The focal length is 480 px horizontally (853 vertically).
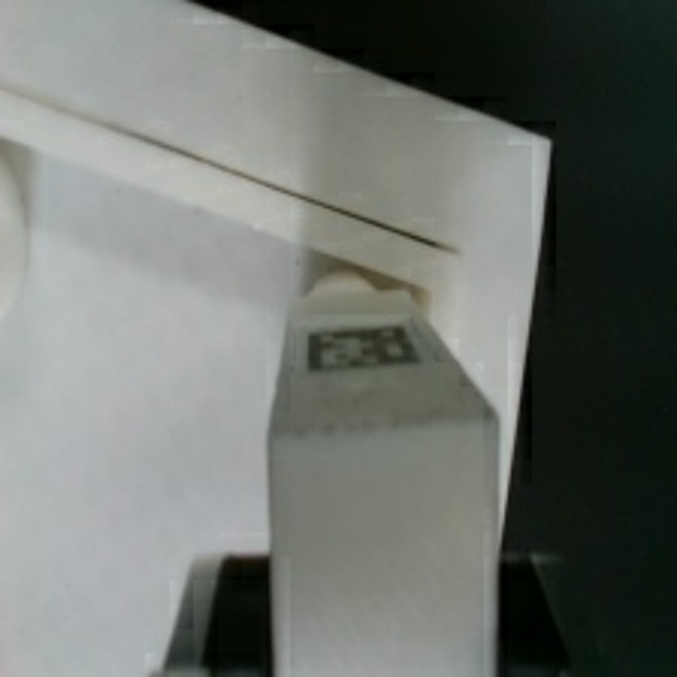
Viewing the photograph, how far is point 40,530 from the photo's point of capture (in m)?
0.153

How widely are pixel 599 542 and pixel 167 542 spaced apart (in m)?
0.142

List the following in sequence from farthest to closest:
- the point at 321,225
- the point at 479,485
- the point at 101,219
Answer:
the point at 101,219 > the point at 321,225 > the point at 479,485

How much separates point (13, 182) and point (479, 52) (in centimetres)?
14.0

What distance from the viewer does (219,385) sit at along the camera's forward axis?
0.494ft

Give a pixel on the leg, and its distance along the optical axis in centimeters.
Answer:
[379, 485], 6.3 centimeters

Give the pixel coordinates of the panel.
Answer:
(182, 333)

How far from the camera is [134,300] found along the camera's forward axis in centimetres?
14.7

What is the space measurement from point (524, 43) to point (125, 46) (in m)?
0.113

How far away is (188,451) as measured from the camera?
5.98 inches

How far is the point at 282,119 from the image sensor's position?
119 millimetres

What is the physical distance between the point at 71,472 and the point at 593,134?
0.174m

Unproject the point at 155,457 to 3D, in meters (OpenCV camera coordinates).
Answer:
(-0.060, 0.022, 0.152)

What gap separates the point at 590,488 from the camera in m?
0.158

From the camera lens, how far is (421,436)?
0.063 metres

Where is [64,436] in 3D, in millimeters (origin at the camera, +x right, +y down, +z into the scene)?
(-87, 18, 150)

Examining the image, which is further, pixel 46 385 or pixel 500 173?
pixel 46 385

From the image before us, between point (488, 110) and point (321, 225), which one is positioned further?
point (488, 110)

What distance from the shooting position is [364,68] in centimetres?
14.5
